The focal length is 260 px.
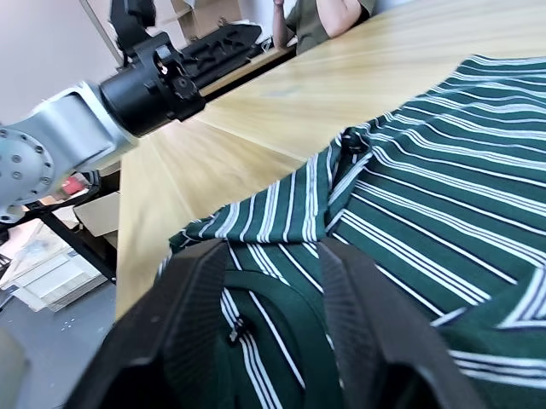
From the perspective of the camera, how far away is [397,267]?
0.487ft

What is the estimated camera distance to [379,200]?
0.190 m

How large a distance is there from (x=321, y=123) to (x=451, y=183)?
0.718 feet

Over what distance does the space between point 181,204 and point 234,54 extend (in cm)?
18.5

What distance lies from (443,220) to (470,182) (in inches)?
1.59

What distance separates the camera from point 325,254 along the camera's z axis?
9.5 centimetres

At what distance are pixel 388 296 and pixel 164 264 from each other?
8.52 inches

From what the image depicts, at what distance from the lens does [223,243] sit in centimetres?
10.0

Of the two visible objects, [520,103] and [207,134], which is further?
[207,134]

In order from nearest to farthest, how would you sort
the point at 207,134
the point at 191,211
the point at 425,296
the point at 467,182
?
1. the point at 425,296
2. the point at 467,182
3. the point at 191,211
4. the point at 207,134

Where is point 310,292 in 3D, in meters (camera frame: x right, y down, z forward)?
(0.023, 0.043, 0.154)

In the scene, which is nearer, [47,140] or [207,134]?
[47,140]

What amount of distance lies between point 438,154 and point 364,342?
0.198 m

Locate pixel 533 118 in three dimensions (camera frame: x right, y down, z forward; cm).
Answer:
(20.0, -7.8, 19.5)

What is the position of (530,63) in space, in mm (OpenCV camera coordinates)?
(262, -159, 255)

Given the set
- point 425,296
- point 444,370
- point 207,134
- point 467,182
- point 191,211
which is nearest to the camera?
point 444,370

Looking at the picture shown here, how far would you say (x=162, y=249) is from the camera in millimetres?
261

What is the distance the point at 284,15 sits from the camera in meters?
1.154

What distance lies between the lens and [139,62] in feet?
0.668

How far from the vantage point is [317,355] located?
12.5 cm

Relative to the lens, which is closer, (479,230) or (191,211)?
(479,230)

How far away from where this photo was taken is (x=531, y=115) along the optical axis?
0.198m

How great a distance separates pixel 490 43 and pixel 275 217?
38.8 cm
